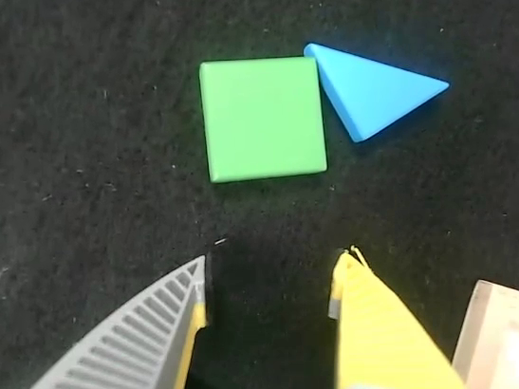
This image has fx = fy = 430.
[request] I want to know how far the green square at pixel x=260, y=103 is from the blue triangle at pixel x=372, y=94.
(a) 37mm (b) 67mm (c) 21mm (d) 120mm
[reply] a
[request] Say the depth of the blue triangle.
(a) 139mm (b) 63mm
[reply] a
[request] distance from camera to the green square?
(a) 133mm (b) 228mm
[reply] a
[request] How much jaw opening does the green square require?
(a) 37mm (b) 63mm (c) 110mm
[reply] a
